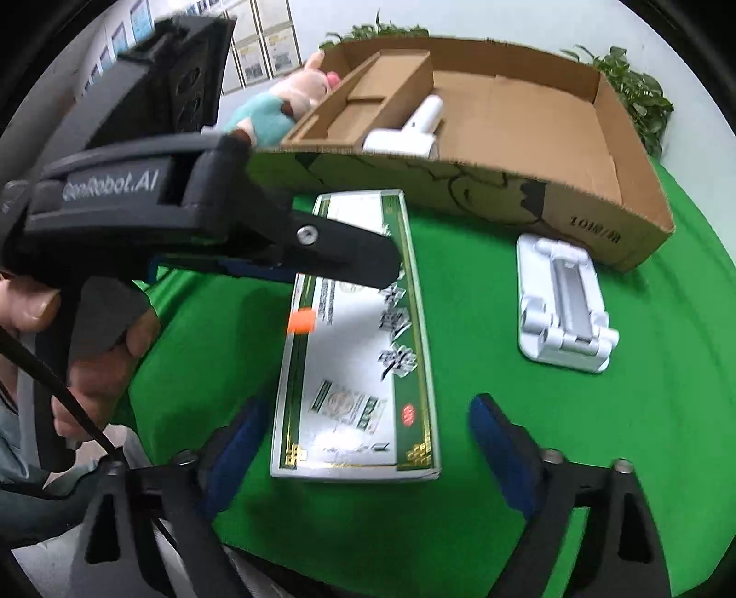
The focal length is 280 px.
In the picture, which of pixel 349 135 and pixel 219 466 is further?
pixel 349 135

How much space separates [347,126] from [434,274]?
20.6cm

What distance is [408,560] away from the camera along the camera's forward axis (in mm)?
99

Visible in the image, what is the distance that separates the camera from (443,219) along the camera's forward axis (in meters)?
0.197

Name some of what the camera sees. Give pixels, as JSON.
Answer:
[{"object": "counter", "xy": [529, 402]}]

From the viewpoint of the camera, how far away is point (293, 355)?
132 millimetres

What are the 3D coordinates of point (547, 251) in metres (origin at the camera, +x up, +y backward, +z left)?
(0.046, -0.157, -0.117)

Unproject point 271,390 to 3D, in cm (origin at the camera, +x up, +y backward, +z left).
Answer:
(-4.2, -15.7, 6.0)

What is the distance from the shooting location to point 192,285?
210 millimetres

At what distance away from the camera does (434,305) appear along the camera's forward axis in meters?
0.165

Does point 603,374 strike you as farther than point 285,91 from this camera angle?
No

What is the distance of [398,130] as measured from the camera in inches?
9.62

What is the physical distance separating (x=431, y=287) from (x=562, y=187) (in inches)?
4.27

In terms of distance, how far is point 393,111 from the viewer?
226mm

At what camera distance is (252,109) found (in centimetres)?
21.5

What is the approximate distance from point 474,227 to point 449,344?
95mm

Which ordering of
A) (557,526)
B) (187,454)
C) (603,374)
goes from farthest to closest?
(603,374), (187,454), (557,526)

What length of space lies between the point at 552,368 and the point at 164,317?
0.292m
